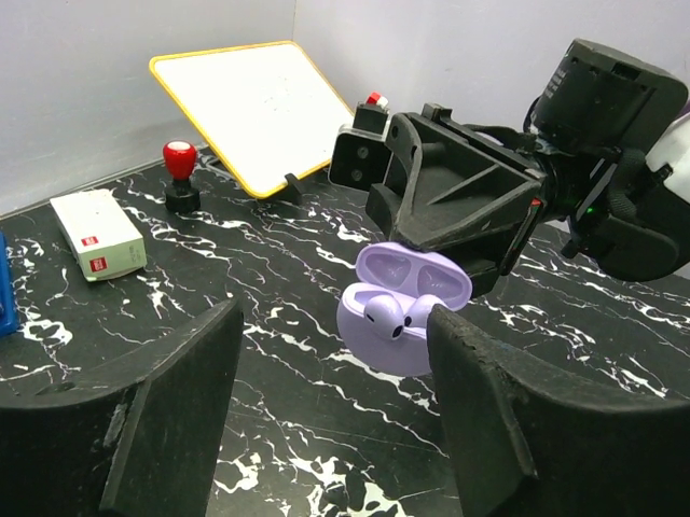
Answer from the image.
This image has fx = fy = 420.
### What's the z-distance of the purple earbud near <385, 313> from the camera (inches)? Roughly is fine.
6 inches

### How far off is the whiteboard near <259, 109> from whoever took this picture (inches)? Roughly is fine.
22 inches

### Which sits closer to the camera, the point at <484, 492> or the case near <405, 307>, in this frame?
the point at <484, 492>

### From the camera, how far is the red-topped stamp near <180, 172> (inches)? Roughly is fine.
19 inches

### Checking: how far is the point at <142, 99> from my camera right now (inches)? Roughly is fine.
23 inches

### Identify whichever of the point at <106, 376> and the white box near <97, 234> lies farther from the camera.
the white box near <97, 234>

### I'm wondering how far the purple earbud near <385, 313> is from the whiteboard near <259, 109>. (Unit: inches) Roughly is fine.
19 inches

